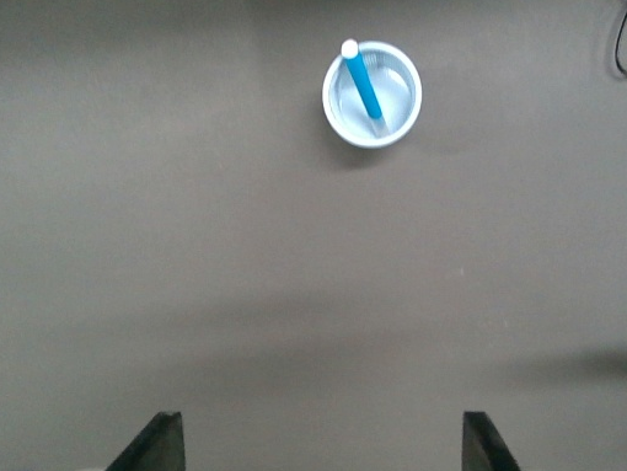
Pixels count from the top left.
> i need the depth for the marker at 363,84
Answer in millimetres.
about 446 millimetres
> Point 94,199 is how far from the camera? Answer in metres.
about 0.596 metres
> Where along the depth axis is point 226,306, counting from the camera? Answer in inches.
about 23.5 inches
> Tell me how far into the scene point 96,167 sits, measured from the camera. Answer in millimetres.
about 588 millimetres
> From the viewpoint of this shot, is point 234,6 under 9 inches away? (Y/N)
N
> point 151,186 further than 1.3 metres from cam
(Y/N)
N
